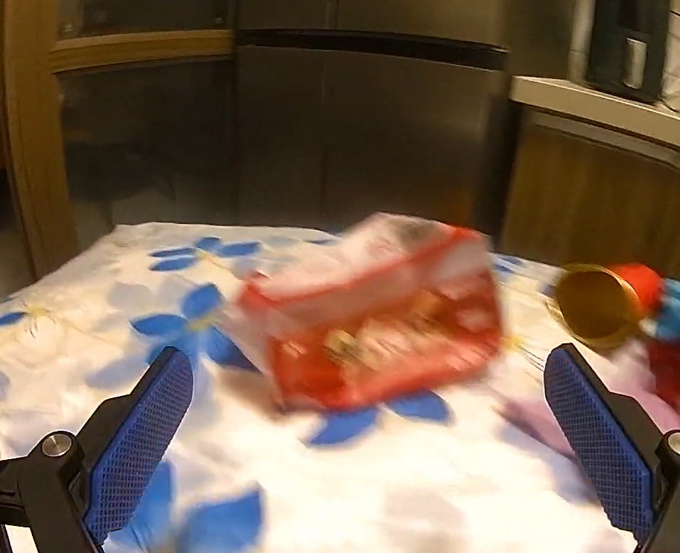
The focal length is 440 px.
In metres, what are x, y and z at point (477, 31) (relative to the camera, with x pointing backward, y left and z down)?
(-0.635, -0.232, -0.413)

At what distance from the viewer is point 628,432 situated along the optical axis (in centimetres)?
6.9

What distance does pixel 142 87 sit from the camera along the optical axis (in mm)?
965

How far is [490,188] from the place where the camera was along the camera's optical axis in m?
0.82

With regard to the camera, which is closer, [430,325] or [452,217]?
[430,325]

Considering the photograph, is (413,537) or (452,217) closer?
(413,537)

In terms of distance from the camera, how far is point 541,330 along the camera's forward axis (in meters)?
0.31

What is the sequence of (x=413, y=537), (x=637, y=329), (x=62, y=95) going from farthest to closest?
(x=62, y=95)
(x=637, y=329)
(x=413, y=537)

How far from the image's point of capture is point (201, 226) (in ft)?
1.56

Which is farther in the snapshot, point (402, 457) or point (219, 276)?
point (219, 276)

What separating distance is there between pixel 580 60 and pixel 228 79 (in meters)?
1.05

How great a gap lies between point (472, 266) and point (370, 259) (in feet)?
0.19

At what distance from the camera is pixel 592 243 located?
0.77m

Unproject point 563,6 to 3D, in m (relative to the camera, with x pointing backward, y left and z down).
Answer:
(-0.886, -0.587, -0.701)

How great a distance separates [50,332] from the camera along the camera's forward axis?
0.26 meters

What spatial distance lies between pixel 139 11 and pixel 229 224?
26.93 inches

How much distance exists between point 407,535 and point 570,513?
8.2 centimetres

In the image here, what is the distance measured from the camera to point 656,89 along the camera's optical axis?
0.80m

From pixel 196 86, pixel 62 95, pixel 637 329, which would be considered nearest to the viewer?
pixel 637 329

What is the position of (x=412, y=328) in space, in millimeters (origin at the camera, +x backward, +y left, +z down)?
(-251, -42, 30)

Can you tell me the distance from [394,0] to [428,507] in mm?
815

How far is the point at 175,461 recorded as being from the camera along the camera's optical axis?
0.615 ft

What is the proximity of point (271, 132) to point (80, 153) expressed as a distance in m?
0.49
